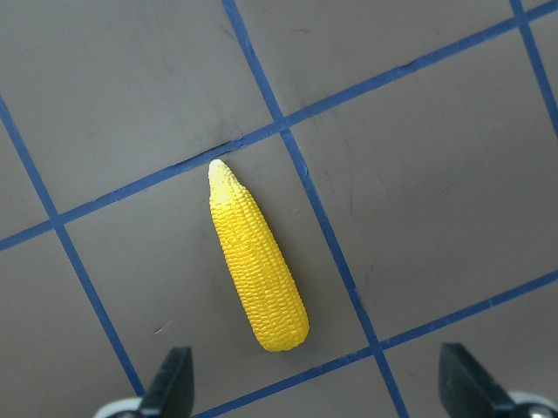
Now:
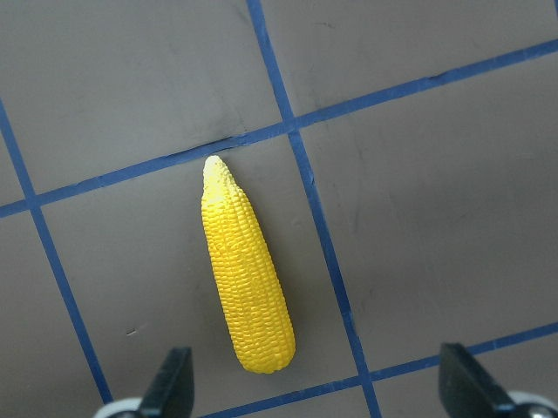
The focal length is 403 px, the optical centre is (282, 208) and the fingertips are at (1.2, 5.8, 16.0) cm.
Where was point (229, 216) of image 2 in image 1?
[236, 211]
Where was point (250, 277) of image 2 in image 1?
[261, 263]
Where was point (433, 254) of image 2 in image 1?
[424, 225]
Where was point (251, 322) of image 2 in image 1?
[266, 305]
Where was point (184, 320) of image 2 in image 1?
[205, 313]
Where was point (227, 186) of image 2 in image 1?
[231, 185]
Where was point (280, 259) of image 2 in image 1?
[286, 246]
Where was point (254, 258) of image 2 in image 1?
[262, 246]
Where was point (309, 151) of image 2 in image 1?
[301, 145]
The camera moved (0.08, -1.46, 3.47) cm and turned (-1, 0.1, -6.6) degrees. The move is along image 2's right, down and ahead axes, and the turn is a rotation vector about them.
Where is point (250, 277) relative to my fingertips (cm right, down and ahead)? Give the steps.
In image 1: (261, 263)
Lens distortion: small
Corrected for the turn = (261, 263) rotated by (1, -0.1, 6.6) degrees = (255, 253)
Parallax in y = 253 - 277 = -24 px
Pixels from centre = 253 - 208 = 45 px
Depth = (focal length * move down - pixels from centre * move ahead) / parallax = (403 * (-1.46) - 45 * 3.47) / (-24) = (-588.38 - 156.15) / (-24) = -744.53 / (-24) = 31.0 cm
Right of the camera = (x - centre x) * depth / focal length = (250 - 282) * 31.0 / 403 = -2.5 cm
Down from the camera = (y - centre y) * depth / focal length = (277 - 208) * 31.0 / 403 = 5.3 cm
Offset = (right, down, depth) - fingertips = (-2.5, 5.3, 31.0) - (1.2, 5.8, 16.0) = (-3.7, -0.5, 15.0) cm
Would the fingertips close on that exact spot? no
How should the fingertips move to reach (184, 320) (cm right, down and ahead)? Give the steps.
In image 1: (205, 313)
Lens distortion: small
Corrected for the turn = (205, 313) rotated by (1, -0.1, 6.6) degrees = (193, 296)
Parallax in y = 296 - 320 = -24 px
Pixels from centre = 296 - 208 = 88 px
Depth = (focal length * move down - pixels from centre * move ahead) / parallax = (403 * (-1.46) - 88 * 3.47) / (-24) = (-588.38 - 305.36) / (-24) = -893.74 / (-24) = 37.2 cm
Right of the camera = (x - centre x) * depth / focal length = (184 - 282) * 37.2 / 403 = -9.0 cm
Down from the camera = (y - centre y) * depth / focal length = (320 - 208) * 37.2 / 403 = 10.3 cm
Offset = (right, down, depth) - fingertips = (-9.0, 10.3, 37.2) - (1.2, 5.8, 16.0) = (-10.2, 4.5, 21.2) cm
Would the fingertips close on that exact spot? no
